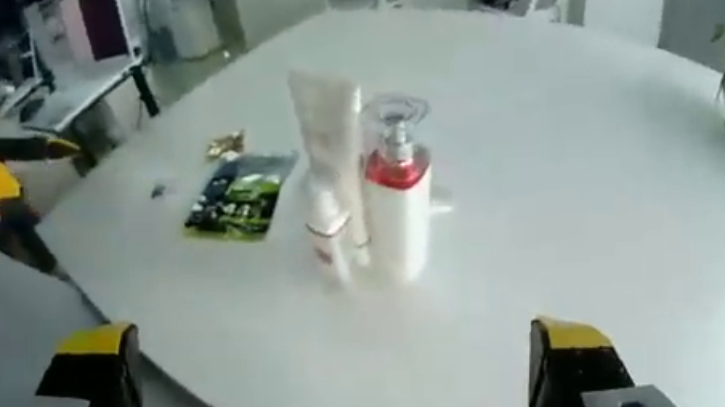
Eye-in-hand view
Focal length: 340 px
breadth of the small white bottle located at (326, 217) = 1.2 in
